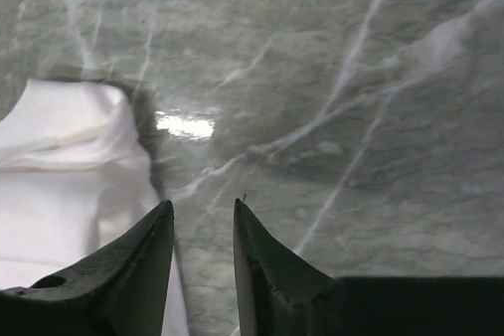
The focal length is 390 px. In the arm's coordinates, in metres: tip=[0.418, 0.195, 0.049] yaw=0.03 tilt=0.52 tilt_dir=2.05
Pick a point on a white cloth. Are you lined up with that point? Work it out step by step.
White cloth: at (3, 206)
Where the gripper would land: (222, 176)
Gap right in the image ≈ -0.110 m
Gap up in the image ≈ -0.022 m
Image right, in the arm's axes = (cos(yaw), sin(yaw)) = (cos(0.03), sin(0.03)) = (1.000, 0.030)
Image up, in the arm's axes = (-sin(yaw), cos(yaw)) = (-0.030, 1.000)
Move = gap right × image right + gap up × image up = -0.110 × (1.000, 0.030) + (-0.022) × (-0.030, 1.000) = (-0.109, -0.025) m
Goal = tip + move = (0.418, 0.195) + (-0.109, -0.025) = (0.309, 0.170) m
Distance to move = √((-0.109)² + (-0.025)²) = 0.112 m
Lined up (within 0.02 m)? 0.112 ≥ 0.02, so no
